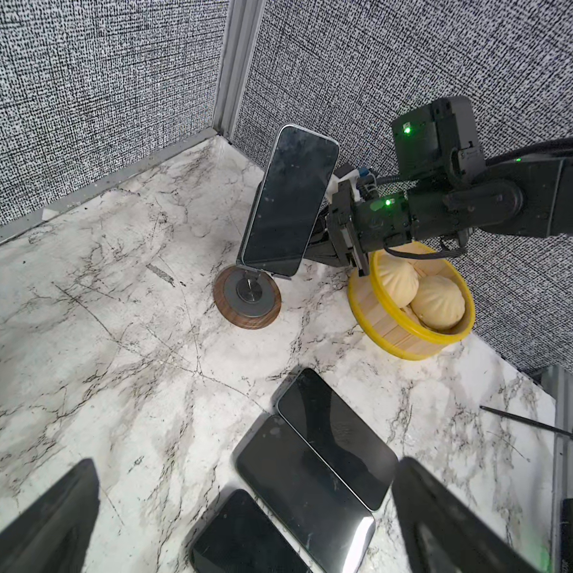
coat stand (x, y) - no coat stand in view
basket pixel - x=382, y=325
the phone at x=291, y=198 horizontal side vs hand - right
stand pixel - x=248, y=297
